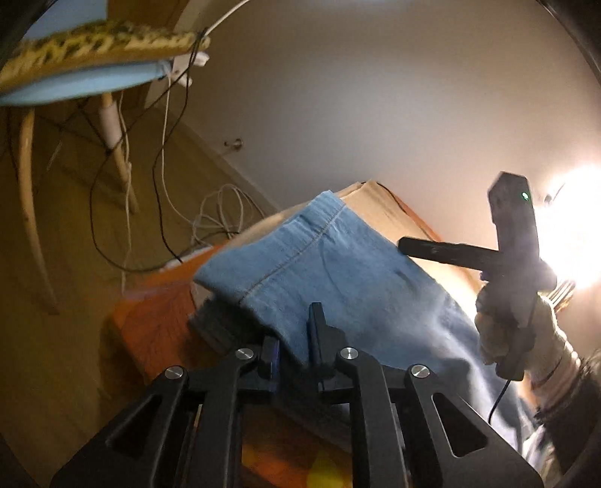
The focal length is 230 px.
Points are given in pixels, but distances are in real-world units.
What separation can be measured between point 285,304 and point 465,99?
2.098 feet

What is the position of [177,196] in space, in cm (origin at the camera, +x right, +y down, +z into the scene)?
(-39.6, -16.7, 64.7)

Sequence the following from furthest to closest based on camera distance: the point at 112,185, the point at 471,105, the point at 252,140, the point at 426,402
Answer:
the point at 252,140 > the point at 112,185 > the point at 471,105 > the point at 426,402

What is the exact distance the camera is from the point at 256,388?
0.06 meters

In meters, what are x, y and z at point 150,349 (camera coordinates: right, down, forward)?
(-0.080, 0.054, 0.094)

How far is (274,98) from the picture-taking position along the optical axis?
637 millimetres

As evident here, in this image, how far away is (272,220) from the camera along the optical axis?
0.697 feet

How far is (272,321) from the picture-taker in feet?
0.37

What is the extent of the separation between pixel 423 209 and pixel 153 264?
2.363 feet

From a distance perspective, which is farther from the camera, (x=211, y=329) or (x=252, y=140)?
(x=252, y=140)

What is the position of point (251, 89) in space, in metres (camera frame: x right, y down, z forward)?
(-0.173, -0.566, 0.659)

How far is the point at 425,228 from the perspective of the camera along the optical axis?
1.691 ft

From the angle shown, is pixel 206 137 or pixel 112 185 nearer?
pixel 112 185

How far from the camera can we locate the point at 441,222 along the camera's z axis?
53.4 centimetres

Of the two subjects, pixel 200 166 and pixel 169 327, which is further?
pixel 200 166

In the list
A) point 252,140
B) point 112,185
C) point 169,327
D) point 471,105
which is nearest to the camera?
point 169,327

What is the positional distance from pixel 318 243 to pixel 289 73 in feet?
2.23

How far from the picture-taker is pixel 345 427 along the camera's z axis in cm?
10.1

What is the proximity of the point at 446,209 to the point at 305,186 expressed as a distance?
0.43m

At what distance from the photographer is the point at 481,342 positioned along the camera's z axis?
0.16 m

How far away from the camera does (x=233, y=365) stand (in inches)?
2.73

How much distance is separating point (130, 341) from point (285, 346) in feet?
0.28

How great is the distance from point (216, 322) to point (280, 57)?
0.81 metres
